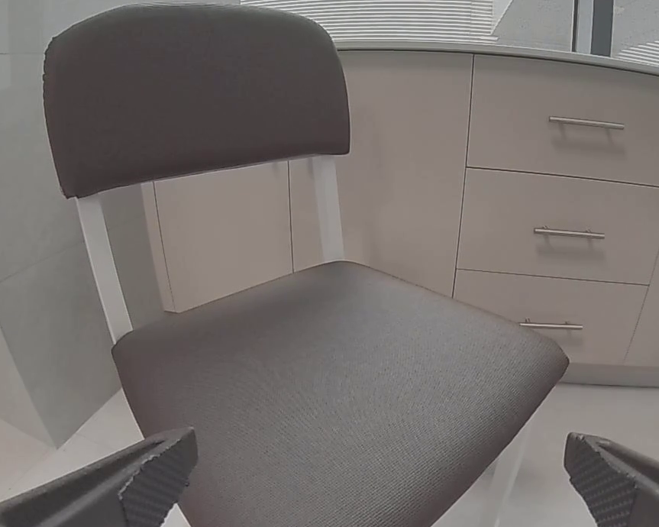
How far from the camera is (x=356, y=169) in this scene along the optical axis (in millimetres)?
813

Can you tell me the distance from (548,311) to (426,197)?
388mm

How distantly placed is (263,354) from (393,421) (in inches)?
5.99

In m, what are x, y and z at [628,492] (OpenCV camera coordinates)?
(0.060, 0.049, 0.061)

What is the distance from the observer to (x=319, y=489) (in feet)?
0.798

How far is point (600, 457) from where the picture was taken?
73mm

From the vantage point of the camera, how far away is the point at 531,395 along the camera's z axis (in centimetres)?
32.0

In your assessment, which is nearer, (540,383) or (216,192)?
(540,383)

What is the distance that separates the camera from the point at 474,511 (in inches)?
25.34

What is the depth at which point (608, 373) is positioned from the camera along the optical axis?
870mm

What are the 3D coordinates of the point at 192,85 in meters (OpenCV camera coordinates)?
(-0.157, -0.196, 0.412)

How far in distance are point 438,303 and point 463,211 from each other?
14.86 inches

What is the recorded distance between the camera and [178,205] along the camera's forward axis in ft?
3.154

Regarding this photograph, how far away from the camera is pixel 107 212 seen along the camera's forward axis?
0.887m

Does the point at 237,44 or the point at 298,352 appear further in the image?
the point at 237,44

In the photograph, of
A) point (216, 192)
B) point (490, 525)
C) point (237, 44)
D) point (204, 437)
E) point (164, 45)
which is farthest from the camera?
point (216, 192)

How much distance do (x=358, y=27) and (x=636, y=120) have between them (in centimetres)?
89.3

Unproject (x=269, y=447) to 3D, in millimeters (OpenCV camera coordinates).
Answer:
(-46, 135, 279)

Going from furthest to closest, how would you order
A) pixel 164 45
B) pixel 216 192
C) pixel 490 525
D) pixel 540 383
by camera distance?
pixel 216 192
pixel 490 525
pixel 164 45
pixel 540 383

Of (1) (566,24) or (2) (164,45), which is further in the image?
(1) (566,24)

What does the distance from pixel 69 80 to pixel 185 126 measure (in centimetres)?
13.2

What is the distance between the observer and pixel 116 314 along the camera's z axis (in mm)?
437

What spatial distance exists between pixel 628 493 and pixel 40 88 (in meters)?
0.930
